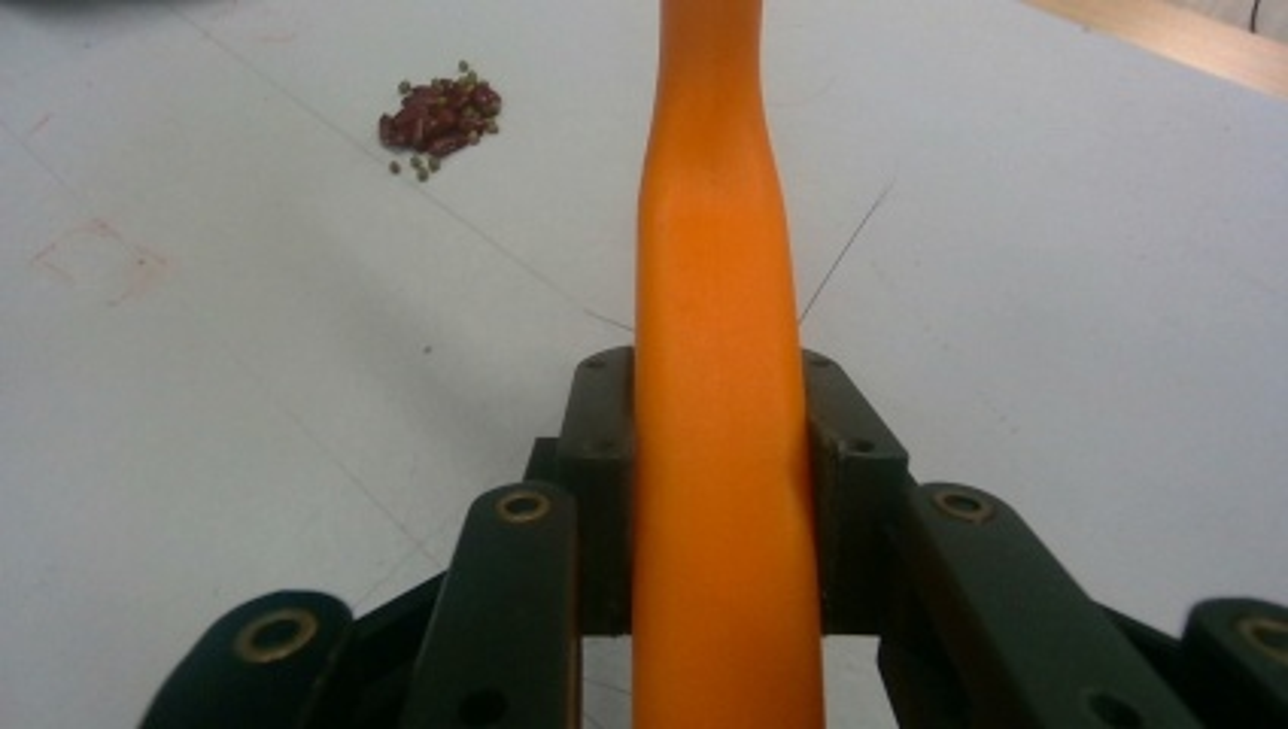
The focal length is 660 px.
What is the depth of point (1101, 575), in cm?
18.9
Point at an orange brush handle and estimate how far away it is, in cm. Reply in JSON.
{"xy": [727, 584], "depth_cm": 7.5}
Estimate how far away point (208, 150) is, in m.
0.27
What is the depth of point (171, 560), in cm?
18.4
